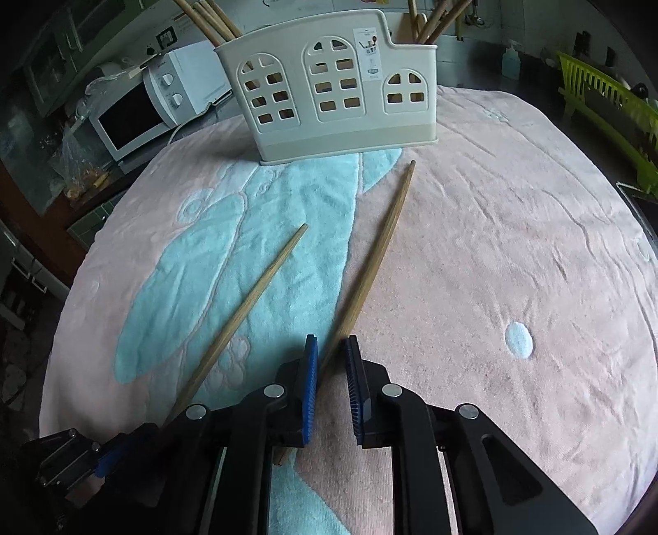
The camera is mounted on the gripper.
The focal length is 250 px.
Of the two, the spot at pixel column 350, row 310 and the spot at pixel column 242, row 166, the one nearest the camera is the spot at pixel column 350, row 310.
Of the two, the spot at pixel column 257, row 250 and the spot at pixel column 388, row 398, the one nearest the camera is the spot at pixel column 388, row 398.
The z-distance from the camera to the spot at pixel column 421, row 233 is 6 in.
